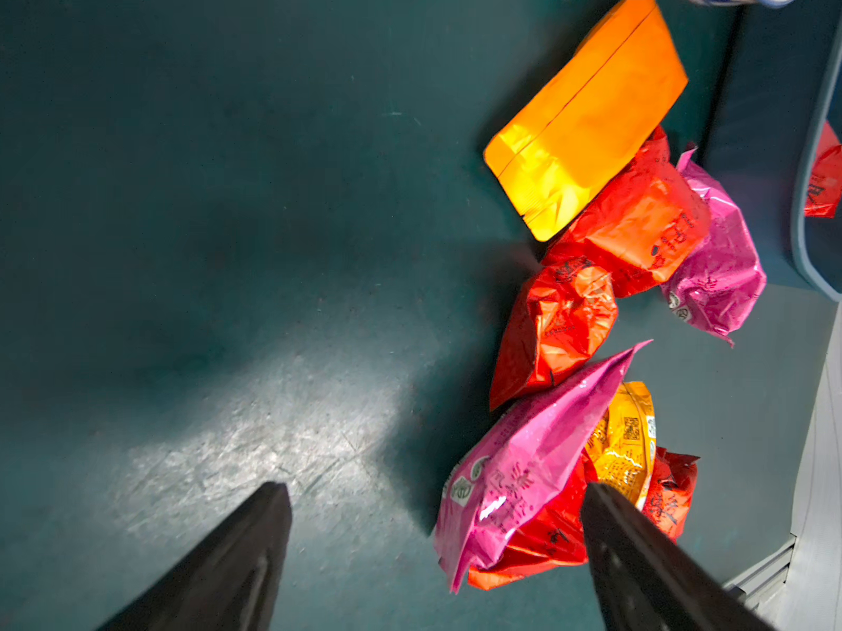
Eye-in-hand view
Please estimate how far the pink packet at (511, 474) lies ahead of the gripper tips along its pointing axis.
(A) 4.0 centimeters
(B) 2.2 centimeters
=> (A) 4.0 centimeters
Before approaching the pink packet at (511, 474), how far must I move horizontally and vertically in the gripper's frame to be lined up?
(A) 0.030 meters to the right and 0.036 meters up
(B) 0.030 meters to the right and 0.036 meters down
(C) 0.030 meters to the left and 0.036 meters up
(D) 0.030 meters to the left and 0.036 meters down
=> (B) 0.030 meters to the right and 0.036 meters down
